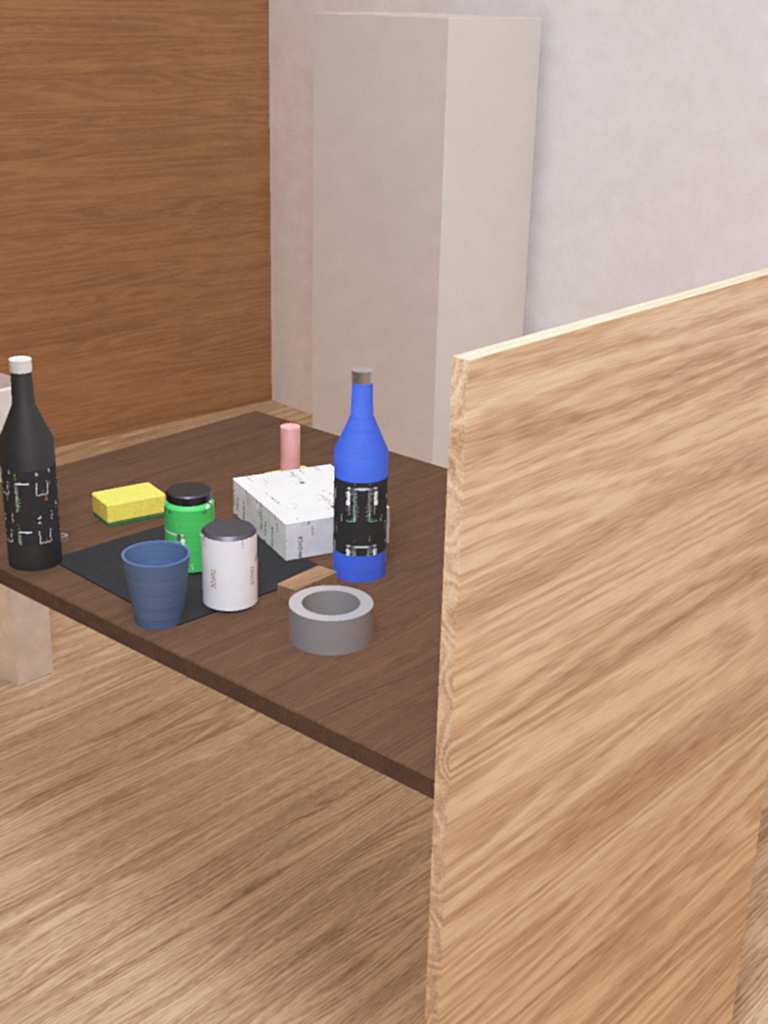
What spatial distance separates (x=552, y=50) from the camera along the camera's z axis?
4.317 m

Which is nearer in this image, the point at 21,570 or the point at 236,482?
the point at 21,570

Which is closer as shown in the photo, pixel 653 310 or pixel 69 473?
pixel 653 310

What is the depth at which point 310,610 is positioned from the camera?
1779 mm

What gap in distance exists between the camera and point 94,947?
251.5cm

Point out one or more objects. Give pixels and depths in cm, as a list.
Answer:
- box (291, 509): 201.8 cm
- bottle (360, 489): 187.4 cm

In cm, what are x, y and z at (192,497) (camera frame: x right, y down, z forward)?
(-26.7, -2.0, 188.9)

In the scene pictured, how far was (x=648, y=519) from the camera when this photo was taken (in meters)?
1.607

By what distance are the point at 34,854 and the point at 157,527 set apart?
1.028m

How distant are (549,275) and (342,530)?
282.5 centimetres

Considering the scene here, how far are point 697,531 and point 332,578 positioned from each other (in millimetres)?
510

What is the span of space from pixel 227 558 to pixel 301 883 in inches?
45.21

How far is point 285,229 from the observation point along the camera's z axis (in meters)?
5.524

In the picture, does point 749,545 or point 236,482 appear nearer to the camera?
point 749,545

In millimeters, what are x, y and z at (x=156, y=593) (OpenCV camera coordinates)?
(-292, 104, 1737)

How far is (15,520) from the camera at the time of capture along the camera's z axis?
1.905 m

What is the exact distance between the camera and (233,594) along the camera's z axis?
1.804 meters

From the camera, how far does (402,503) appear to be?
87.57 inches
